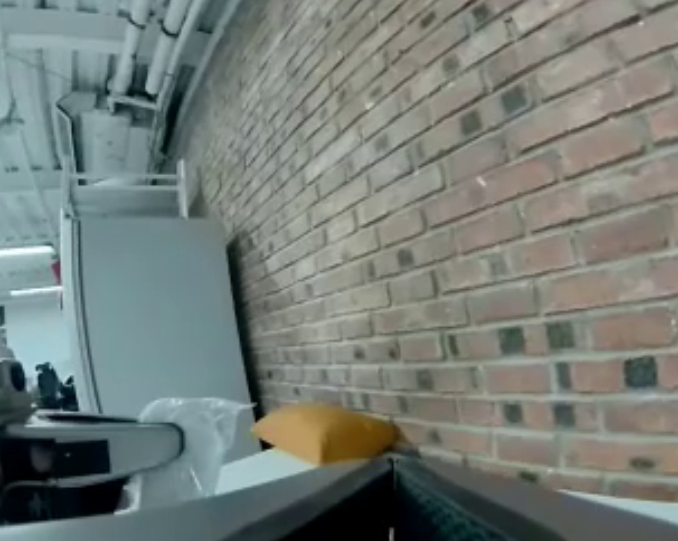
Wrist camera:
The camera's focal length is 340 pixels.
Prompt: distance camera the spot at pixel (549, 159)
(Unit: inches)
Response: Somewhere near 16 inches.

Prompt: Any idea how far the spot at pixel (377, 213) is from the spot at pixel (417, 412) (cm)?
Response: 41 centimeters or so.

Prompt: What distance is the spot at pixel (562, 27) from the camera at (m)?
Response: Its depth is about 0.37 meters.

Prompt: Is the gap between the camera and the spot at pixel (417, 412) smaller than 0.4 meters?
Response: No.

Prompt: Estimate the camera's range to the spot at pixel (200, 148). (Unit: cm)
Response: I'd say 177 centimeters.

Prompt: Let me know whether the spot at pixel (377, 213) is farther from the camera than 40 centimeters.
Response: Yes.

